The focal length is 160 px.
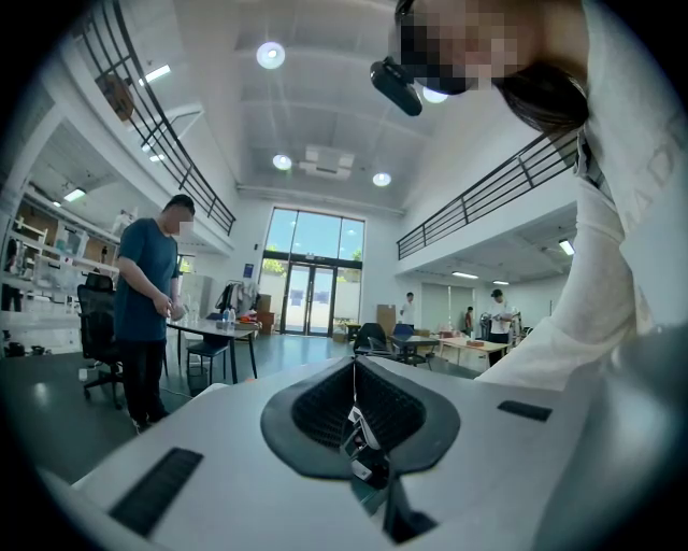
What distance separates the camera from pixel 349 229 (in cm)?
576.8

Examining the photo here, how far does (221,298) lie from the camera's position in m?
4.035

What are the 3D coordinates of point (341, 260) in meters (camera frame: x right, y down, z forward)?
(-0.245, -0.524, 5.497)

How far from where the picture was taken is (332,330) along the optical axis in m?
5.061

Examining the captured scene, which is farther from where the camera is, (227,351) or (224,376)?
(227,351)

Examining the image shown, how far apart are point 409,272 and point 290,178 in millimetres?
5516

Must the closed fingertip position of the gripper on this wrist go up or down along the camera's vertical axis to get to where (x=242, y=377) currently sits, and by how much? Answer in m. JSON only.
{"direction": "down", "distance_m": 1.320}

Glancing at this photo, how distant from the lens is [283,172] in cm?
501.9

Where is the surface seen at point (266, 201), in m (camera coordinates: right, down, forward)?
(-2.973, -2.693, 5.198)

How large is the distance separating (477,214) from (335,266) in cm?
426.7

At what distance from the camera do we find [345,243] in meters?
5.635

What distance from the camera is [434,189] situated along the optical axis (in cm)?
420.5

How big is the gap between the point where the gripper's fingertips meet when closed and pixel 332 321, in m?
5.218

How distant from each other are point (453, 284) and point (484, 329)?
2.211 m

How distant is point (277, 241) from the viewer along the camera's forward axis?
5181 millimetres

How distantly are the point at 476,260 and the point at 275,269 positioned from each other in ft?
20.224

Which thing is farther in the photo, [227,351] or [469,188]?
[469,188]

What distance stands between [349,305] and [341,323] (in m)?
0.663

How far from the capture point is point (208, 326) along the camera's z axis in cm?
135.3

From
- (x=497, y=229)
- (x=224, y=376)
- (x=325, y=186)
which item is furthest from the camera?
(x=325, y=186)

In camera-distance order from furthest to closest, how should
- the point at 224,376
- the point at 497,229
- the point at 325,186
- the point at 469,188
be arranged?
the point at 325,186 > the point at 469,188 > the point at 497,229 > the point at 224,376

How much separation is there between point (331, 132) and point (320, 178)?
166.5cm

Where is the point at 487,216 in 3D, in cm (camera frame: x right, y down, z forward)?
(284.2, -122.0, 261.9)

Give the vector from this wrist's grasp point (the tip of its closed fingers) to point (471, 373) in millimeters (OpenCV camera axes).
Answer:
(2441, 1897, 2384)

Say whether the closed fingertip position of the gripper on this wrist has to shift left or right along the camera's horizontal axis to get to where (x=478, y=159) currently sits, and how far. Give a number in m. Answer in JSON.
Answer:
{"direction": "right", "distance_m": 3.041}

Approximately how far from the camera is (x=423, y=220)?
475.3 cm

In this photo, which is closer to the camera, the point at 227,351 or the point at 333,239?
the point at 227,351
